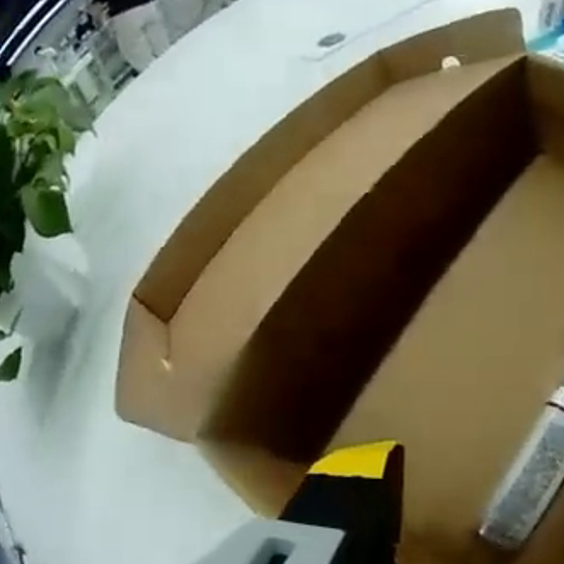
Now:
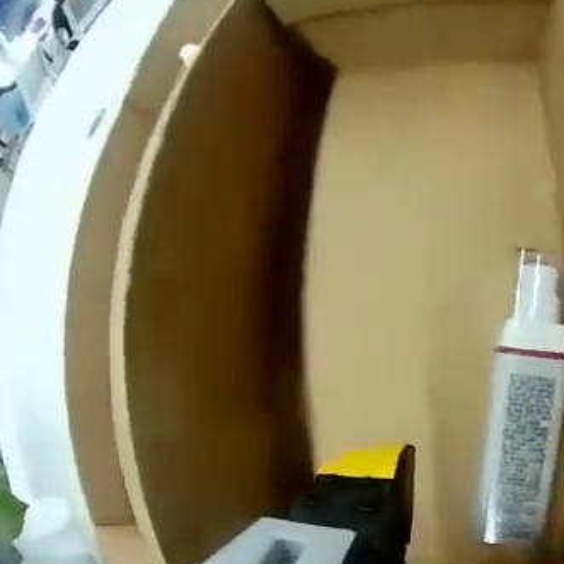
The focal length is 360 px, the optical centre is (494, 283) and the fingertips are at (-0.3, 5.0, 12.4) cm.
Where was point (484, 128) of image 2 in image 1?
out of view
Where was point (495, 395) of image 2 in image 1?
[534, 432]
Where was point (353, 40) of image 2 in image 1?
out of view
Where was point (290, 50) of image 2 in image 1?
[520, 115]
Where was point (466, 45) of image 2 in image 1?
out of view
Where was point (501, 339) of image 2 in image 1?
[553, 397]
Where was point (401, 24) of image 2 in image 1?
out of view
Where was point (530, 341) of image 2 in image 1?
out of view
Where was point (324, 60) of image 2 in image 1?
[537, 137]
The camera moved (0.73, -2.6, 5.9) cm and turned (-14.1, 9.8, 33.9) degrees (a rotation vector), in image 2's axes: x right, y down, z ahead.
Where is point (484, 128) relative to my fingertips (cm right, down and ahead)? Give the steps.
Same point in image 1: out of view, so can't triangulate
Estimated depth: about 17.6 cm
Right of the camera: about -0.5 cm
Down from the camera: about -8.1 cm
Offset = (right, down, depth) - fingertips = (-0.5, -8.1, 17.6) - (-0.3, 5.0, 12.4) = (-0.2, -13.1, 5.2) cm
Would the fingertips close on that exact spot? no
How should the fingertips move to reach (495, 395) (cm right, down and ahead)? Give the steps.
Same point in image 1: (534, 432)
Lens distortion: small
With the camera's turn undone = (534, 432) rotated by (14.1, -9.8, -33.9) degrees = (521, 313)
Disparity in y = 313 - 395 = -82 px
Pixels from centre = 313 - 283 = 30 px
Depth = (focal length * move down - pixels from centre * move ahead) / disparity = (360 * (-2.6) - 30 * 5.9) / (-82) = (-936 - 177) / (-82) = -1113 / (-82) = 13.6 cm
Right of the camera = (x - centre x) * depth / focal length = (495 - 494) * 13.6 / 360 = 0.0 cm
Down from the camera = (y - centre y) * depth / focal length = (395 - 283) * 13.6 / 360 = 4.2 cm
Offset = (right, down, depth) - fingertips = (0.0, 4.2, 13.6) - (-0.3, 5.0, 12.4) = (0.3, -0.8, 1.2) cm
Would the fingertips close on that exact spot? maybe
